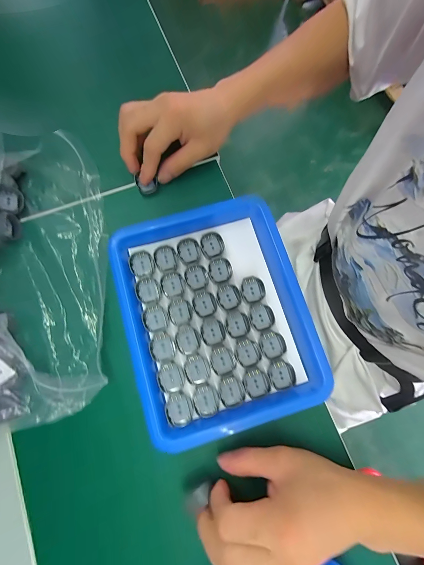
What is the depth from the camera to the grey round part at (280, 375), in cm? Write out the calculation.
Opposite edges: (276, 361), (288, 388)
Physical size across the view ≈ 2.9 cm
Size in pixels = √((288 − 276)² + (388 − 361)²) = 30 px
Focal length ≈ 260 px
Depth = focal length × physical size ÷ size in pixels = 260 × 2.9 ÷ 30 = 25.1 cm
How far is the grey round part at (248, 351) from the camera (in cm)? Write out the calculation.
Opposite edges: (240, 340), (253, 365)
Physical size across the view ≈ 2.8 cm
Size in pixels = √((253 − 240)² + (365 − 340)²) = 28 px
Depth = focal length × physical size ÷ size in pixels = 260 × 2.8 ÷ 28 = 26.0 cm
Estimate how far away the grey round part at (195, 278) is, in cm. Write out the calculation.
Opposite edges: (196, 265), (196, 290)
Physical size across the view ≈ 2.7 cm
Size in pixels = 290 − 265 = 25 px
Depth = focal length × physical size ÷ size in pixels = 260 × 2.7 ÷ 25 = 28.1 cm
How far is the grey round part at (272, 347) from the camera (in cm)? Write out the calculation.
Opposite edges: (268, 332), (277, 357)
Physical size across the view ≈ 2.7 cm
Size in pixels = √((277 − 268)² + (357 − 332)²) = 27 px
Depth = focal length × physical size ÷ size in pixels = 260 × 2.7 ÷ 27 = 26.0 cm
